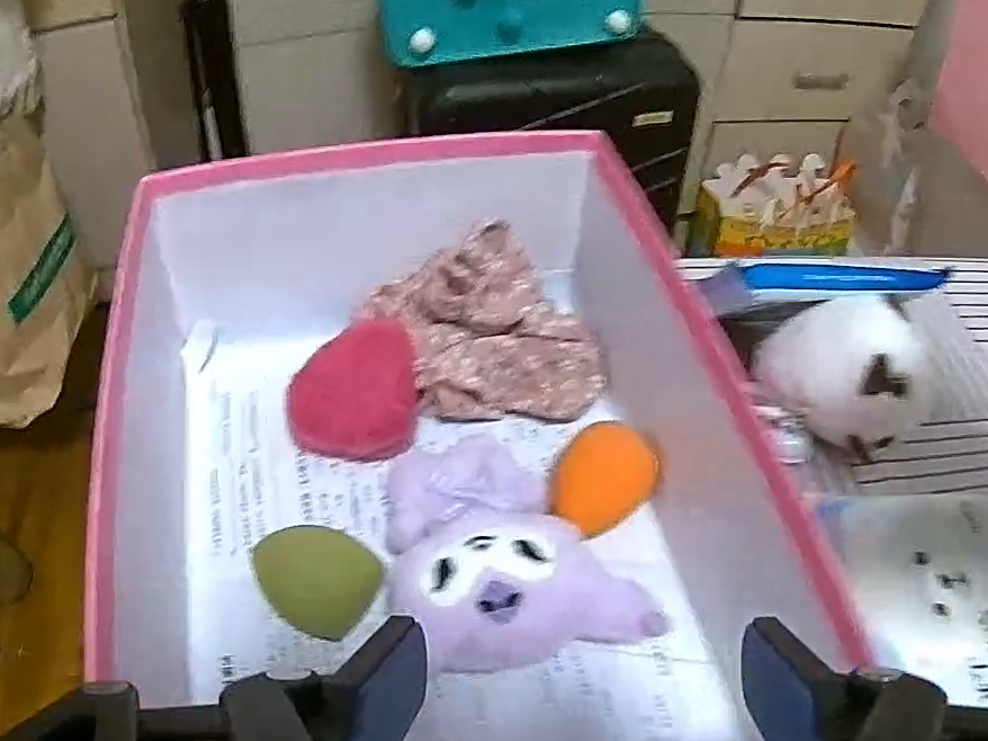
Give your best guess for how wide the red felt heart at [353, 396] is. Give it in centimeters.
5.6 cm
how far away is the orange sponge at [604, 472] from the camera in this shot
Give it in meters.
0.344 m
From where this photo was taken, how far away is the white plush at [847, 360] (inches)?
14.2 in
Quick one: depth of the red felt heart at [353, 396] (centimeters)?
34.8 cm
